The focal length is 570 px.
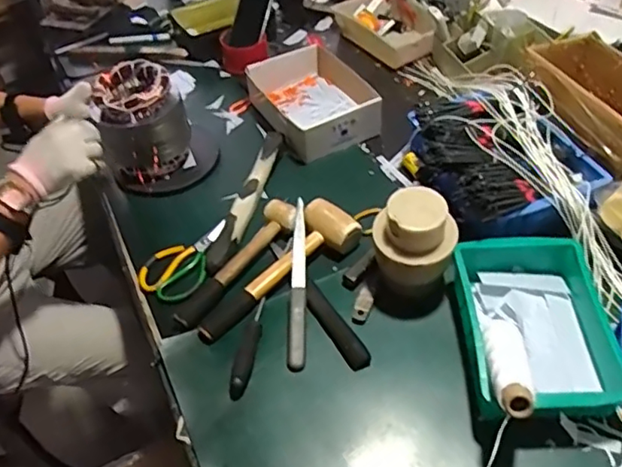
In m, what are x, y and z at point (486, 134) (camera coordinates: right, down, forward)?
(0.280, -0.157, 0.896)

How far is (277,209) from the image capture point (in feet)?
3.020

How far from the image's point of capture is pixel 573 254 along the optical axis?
79.2cm

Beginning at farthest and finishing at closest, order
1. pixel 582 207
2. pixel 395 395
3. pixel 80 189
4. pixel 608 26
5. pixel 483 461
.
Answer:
pixel 608 26 → pixel 80 189 → pixel 582 207 → pixel 395 395 → pixel 483 461

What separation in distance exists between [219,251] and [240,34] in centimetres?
54.2

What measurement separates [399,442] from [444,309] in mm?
207

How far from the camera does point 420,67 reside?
3.949 feet

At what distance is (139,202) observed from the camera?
1119 millimetres

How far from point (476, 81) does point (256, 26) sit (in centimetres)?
47.5

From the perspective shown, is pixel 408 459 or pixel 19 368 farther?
pixel 19 368

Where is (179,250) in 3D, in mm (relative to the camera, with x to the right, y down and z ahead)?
(-213, 28, 917)

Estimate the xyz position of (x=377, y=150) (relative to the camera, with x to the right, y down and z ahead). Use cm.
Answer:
(12.4, -15.7, 106.0)

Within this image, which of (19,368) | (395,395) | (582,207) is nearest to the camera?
(395,395)

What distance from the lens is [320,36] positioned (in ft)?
4.335

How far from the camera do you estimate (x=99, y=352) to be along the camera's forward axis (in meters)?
1.026

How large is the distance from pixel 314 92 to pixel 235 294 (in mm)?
502

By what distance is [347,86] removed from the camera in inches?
45.35

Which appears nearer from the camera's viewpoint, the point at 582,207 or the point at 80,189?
the point at 582,207

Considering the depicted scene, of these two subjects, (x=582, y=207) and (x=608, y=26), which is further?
(x=608, y=26)

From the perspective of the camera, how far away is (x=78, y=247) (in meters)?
1.263

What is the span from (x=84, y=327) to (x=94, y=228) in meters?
0.290

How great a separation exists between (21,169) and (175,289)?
0.934ft

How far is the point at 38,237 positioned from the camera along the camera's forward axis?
118.2cm
